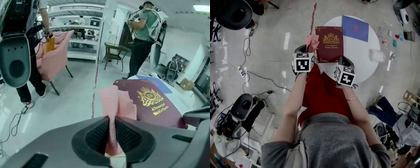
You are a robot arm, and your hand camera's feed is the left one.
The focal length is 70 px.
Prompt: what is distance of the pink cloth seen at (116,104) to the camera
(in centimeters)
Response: Around 10.8 cm.

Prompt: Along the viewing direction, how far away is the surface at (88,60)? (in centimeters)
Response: I'd say 201.7 cm.

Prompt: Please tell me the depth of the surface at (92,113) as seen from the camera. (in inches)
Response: Depth: 31.0 in.

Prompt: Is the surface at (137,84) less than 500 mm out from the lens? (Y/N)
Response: Y

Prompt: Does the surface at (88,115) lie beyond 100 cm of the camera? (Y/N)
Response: N

